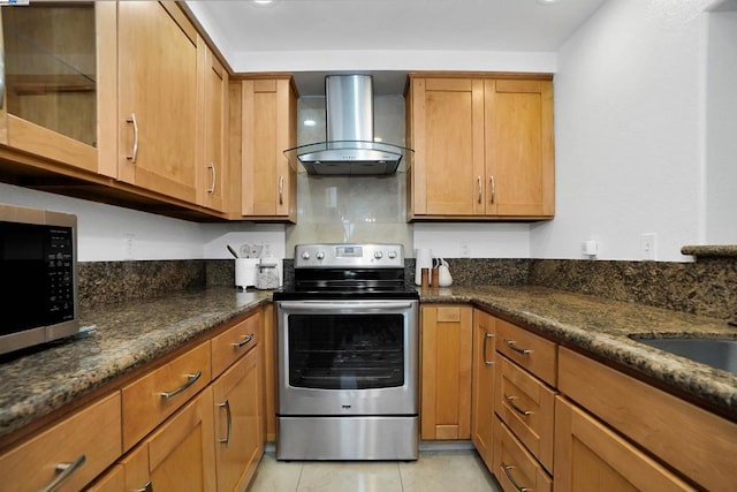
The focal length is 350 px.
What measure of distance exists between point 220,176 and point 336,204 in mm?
817

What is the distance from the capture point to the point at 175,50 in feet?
5.04

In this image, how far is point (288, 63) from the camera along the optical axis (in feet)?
7.27

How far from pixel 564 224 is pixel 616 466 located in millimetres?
1572

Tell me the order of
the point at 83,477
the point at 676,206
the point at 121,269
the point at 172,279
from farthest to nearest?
the point at 172,279, the point at 121,269, the point at 676,206, the point at 83,477

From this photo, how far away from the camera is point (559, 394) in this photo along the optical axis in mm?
1126

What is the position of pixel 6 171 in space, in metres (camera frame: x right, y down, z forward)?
(-1.03, -0.21, 1.00)

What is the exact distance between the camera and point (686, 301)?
1.30 metres

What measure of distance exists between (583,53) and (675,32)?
652 mm

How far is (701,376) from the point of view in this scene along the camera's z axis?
63 centimetres

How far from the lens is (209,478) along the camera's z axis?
1183 mm

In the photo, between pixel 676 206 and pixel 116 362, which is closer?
pixel 116 362

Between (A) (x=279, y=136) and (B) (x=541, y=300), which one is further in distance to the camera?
(A) (x=279, y=136)

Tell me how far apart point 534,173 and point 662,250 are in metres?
0.98

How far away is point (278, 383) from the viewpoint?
6.15 ft

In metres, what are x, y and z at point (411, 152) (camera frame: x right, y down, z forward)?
(0.27, -0.57, 2.17)

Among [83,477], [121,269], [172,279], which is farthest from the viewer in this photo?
[172,279]

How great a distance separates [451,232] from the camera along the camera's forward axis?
2.54 m

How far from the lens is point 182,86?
159 cm

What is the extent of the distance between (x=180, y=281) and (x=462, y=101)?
2.08 m

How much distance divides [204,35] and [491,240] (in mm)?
2145

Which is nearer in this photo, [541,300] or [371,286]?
[541,300]

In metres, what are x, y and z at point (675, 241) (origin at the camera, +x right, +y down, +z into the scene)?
(1.18, -0.02, 1.36)
